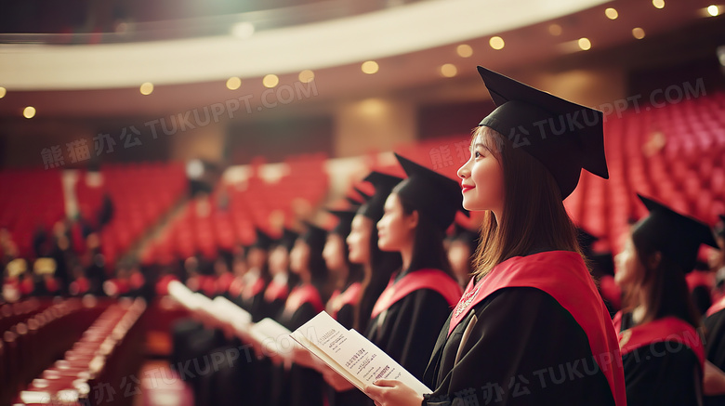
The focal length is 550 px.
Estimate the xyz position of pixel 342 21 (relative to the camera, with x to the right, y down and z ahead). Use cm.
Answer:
(-36, -324, 982)

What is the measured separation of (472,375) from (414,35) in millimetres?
8596

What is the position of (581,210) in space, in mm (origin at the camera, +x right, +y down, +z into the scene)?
(2906, 99, 7297)

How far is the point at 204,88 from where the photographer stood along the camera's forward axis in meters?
11.1

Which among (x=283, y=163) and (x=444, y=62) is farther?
(x=283, y=163)

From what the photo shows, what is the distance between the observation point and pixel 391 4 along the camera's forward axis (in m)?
9.32

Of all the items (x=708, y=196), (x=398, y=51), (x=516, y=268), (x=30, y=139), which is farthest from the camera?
(x=30, y=139)

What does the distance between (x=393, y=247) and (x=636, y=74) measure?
9.61 meters

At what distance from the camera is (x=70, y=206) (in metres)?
12.0

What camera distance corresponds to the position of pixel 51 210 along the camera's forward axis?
37.3 feet

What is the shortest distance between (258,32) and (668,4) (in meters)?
6.78

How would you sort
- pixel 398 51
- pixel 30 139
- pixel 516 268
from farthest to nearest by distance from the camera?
pixel 30 139, pixel 398 51, pixel 516 268

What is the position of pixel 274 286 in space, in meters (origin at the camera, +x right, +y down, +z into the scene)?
(-0.72, 0.68, 4.48)

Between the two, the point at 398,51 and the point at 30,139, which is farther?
the point at 30,139

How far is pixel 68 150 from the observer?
44.2 feet

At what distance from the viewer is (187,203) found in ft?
41.3

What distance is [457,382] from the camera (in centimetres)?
124

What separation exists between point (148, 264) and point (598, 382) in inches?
361

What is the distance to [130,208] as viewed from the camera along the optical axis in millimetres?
12055

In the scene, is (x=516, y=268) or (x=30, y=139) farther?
(x=30, y=139)

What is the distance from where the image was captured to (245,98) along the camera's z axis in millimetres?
12086

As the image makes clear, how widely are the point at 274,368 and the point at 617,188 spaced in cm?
541

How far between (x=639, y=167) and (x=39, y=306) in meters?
7.60
